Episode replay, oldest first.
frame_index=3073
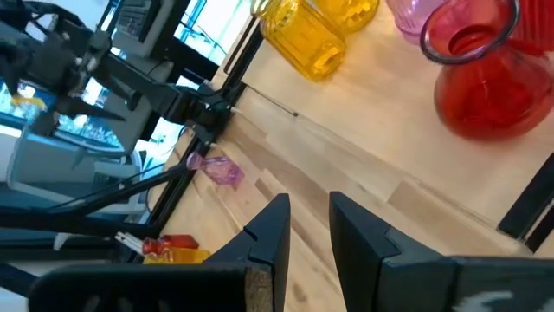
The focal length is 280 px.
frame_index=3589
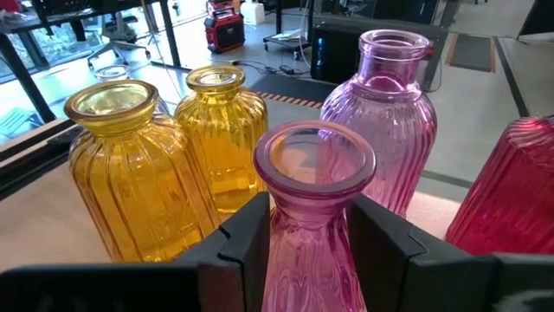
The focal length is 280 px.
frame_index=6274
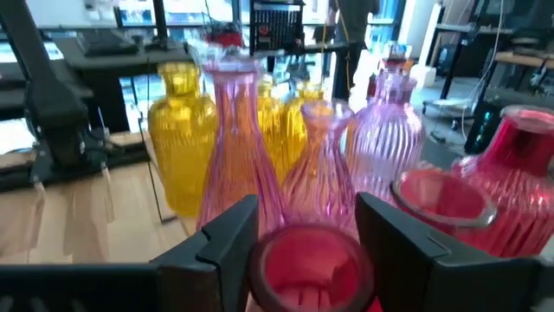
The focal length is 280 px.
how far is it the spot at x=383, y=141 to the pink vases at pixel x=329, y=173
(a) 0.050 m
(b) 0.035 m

(a) 0.050 m

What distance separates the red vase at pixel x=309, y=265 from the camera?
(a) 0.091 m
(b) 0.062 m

(a) 0.091 m

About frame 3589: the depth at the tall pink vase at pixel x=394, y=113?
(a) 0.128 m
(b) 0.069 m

(a) 0.128 m

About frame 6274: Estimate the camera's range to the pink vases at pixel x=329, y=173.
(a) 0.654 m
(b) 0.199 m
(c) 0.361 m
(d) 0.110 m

(b) 0.199 m

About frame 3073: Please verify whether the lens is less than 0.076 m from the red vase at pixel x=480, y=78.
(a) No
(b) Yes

(a) No

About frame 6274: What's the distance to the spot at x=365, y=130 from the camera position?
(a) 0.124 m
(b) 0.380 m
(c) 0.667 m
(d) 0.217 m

(d) 0.217 m

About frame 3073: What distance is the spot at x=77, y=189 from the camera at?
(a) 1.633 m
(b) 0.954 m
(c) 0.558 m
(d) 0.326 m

(a) 1.633 m

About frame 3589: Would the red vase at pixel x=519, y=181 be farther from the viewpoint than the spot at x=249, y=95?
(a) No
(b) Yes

(a) No

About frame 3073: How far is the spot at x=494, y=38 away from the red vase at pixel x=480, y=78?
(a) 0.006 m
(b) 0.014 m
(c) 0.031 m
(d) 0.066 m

(c) 0.031 m

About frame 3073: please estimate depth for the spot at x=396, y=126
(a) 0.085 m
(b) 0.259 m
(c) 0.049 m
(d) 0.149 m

(b) 0.259 m

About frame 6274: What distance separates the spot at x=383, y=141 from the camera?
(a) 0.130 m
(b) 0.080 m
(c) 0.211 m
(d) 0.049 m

(c) 0.211 m

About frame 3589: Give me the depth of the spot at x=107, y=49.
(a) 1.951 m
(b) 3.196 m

(b) 3.196 m

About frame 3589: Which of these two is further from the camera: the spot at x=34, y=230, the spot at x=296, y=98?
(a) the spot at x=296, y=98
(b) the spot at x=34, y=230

(a) the spot at x=296, y=98

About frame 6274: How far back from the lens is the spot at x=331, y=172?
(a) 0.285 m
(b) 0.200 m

(b) 0.200 m

